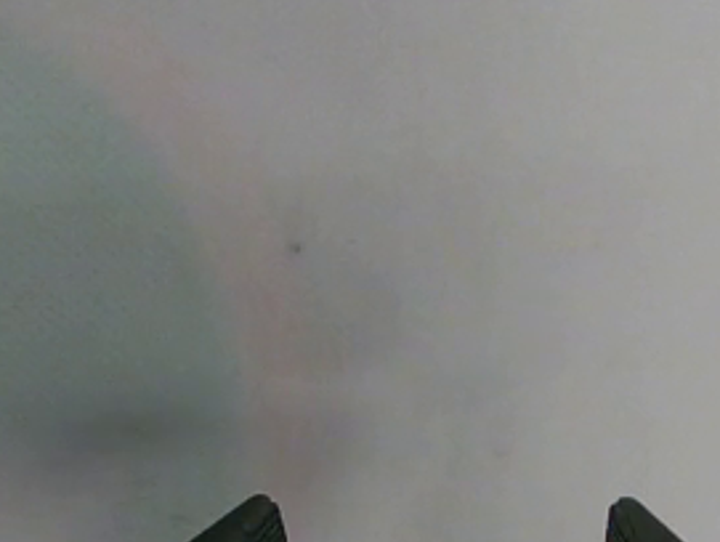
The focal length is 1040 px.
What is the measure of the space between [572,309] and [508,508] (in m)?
0.041

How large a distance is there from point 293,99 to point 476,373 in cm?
5.9

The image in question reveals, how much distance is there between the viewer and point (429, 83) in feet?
0.594

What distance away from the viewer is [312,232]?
0.180 m

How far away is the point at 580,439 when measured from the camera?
0.202 m

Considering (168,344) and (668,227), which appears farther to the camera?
(668,227)

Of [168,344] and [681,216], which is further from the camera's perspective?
[681,216]

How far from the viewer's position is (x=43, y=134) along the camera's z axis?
167mm

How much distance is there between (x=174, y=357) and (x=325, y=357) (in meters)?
0.026

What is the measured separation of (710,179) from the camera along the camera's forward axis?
0.653ft

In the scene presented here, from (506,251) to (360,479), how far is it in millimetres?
50

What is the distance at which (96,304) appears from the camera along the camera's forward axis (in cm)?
17.3

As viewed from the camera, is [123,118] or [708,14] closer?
[123,118]

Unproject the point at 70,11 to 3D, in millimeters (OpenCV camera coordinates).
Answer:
(-42, -38, 165)

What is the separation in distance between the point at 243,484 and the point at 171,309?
3.4cm

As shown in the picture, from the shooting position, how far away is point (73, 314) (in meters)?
0.172

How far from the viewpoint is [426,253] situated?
0.611 feet

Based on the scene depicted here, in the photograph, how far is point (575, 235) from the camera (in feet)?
0.634

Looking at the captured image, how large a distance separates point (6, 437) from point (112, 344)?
0.022 metres

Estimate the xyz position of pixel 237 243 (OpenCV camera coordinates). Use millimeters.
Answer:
(-20, -4, 177)

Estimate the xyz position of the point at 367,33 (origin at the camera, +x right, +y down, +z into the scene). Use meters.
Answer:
(0.002, -0.039, 0.177)
